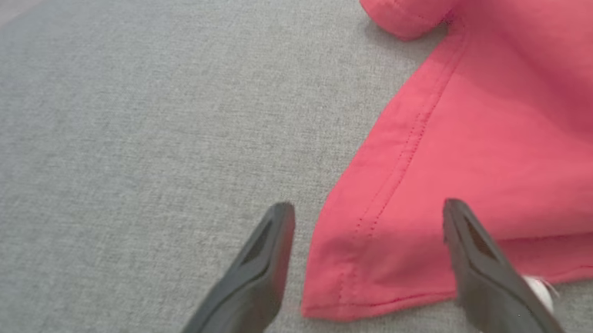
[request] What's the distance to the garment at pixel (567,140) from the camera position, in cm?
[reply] 16.0 cm
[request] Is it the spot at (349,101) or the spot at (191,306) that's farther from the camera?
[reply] The spot at (349,101)
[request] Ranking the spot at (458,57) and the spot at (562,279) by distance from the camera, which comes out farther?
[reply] The spot at (458,57)
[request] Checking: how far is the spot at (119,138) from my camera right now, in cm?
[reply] 18.5 cm
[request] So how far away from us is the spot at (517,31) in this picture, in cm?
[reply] 17.9 cm
